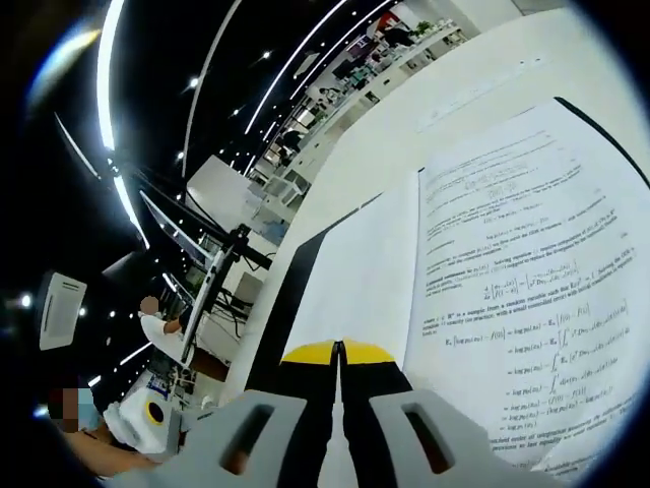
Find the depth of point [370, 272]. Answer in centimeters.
about 20.0 centimeters
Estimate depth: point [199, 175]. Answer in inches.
about 147.9 inches
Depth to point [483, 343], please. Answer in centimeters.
about 8.1 centimeters
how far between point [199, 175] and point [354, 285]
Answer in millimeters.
about 4840 millimeters
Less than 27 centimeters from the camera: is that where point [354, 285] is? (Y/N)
Y
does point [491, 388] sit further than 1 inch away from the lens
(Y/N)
Y
